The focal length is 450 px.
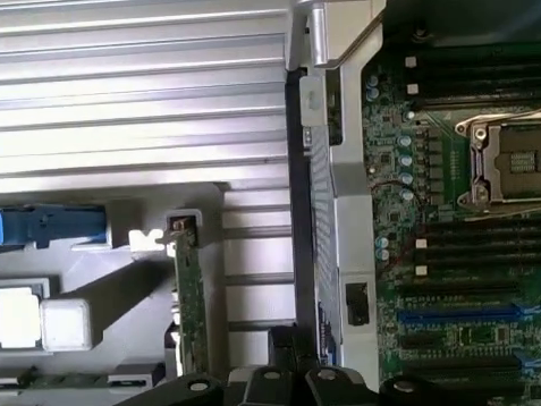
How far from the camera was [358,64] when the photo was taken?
0.219m

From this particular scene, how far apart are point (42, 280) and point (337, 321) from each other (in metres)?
0.262

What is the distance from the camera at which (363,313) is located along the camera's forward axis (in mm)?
204

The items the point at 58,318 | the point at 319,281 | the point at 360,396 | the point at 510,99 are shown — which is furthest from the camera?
the point at 510,99

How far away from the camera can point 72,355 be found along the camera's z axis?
0.368 m

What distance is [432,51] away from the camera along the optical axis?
1.144 ft

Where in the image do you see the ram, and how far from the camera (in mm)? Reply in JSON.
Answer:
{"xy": [65, 377], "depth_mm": 362}

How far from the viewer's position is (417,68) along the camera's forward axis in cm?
34.2

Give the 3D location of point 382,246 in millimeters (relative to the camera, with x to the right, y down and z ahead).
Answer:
(86, 34, 346)

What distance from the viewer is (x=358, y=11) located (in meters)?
0.206

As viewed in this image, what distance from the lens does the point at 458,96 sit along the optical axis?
0.349m

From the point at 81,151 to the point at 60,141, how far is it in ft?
0.065

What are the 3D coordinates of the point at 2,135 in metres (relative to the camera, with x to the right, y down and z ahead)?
(-0.230, -0.058, 0.376)

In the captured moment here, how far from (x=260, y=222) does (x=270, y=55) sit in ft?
0.455

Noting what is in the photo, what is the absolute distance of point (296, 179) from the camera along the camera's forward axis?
356 millimetres

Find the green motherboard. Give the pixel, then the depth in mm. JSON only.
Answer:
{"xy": [450, 333], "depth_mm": 355}

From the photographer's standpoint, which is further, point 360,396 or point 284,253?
point 284,253

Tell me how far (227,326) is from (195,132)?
0.543 ft

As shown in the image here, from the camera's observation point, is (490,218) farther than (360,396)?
Yes
